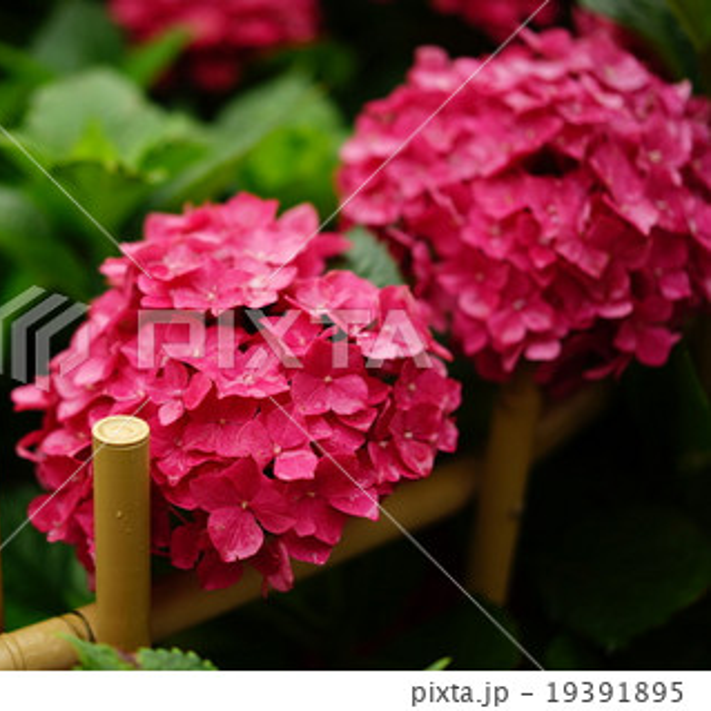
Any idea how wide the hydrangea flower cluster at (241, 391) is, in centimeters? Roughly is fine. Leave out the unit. 16
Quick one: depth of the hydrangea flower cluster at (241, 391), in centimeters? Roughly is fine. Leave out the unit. 57
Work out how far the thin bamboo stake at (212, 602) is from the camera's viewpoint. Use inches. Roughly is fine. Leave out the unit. 25
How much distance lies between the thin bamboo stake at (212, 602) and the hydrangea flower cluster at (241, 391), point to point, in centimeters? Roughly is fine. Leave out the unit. 11
